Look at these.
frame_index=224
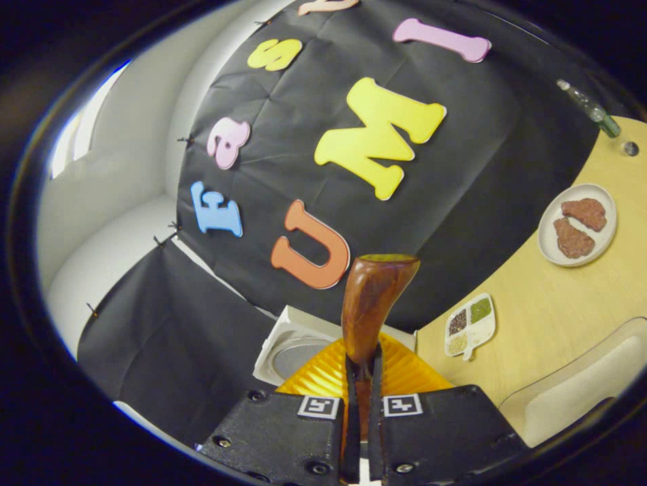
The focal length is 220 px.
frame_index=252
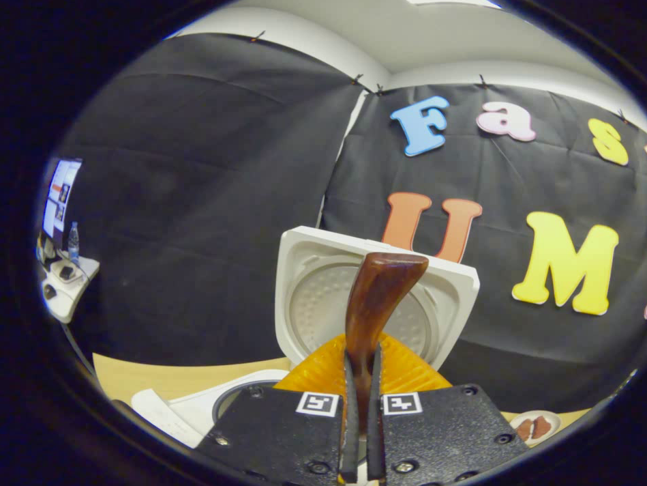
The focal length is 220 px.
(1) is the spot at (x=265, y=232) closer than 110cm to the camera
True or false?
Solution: true
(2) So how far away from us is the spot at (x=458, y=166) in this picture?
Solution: ~61cm
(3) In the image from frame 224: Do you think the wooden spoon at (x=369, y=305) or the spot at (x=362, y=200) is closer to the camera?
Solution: the wooden spoon at (x=369, y=305)
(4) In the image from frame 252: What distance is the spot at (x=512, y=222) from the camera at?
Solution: ~46cm
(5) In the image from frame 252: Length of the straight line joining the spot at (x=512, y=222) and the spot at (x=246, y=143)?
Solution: ~96cm
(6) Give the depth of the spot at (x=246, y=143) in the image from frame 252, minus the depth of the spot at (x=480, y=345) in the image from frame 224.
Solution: 37cm
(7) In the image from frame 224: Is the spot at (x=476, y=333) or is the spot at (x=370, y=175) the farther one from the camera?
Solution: the spot at (x=370, y=175)
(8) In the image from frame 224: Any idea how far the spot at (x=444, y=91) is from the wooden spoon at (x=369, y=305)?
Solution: ~64cm
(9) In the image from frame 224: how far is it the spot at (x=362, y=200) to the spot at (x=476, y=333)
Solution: ~52cm
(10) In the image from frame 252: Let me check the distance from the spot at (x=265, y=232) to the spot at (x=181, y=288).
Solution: ~41cm
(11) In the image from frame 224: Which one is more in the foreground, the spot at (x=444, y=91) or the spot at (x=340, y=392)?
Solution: the spot at (x=340, y=392)
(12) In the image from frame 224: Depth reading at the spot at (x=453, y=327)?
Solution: ~48cm
